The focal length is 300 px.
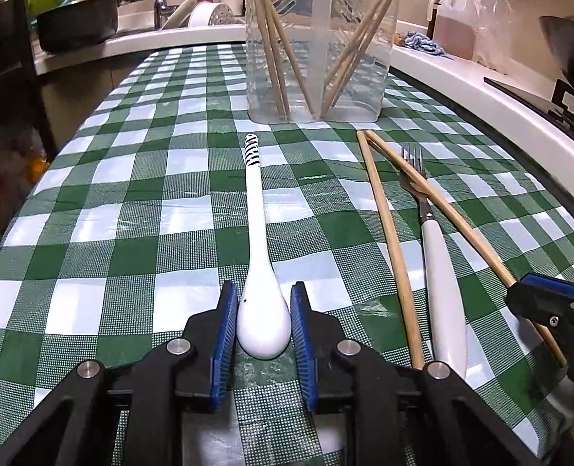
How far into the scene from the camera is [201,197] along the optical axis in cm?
18.0

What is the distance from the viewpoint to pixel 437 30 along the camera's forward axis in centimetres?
63.2

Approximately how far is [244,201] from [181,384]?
0.13 metres

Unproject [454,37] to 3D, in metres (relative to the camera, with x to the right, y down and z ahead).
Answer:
(0.486, -0.536, 0.609)

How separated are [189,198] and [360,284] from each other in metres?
0.11

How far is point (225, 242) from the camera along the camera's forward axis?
155 millimetres

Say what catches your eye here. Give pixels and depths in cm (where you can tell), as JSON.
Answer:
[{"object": "checked tablecloth", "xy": [128, 201], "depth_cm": 17.1}, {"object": "white spoon", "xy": [257, 239], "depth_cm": 14.8}, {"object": "clear plastic container", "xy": [320, 45]}]

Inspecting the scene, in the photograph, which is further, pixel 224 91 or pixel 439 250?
pixel 224 91

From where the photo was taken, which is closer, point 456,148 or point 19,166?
point 456,148

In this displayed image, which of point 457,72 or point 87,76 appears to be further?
point 87,76

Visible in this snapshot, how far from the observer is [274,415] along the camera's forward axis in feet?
0.31

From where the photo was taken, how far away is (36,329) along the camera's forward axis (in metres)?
0.10

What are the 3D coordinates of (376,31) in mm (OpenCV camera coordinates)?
(90, -190, 230)

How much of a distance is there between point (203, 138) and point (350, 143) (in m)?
0.13

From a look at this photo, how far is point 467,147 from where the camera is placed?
27.9cm

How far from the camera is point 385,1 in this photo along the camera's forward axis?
0.675 ft

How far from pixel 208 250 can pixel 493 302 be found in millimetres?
160

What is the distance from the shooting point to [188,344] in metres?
0.08
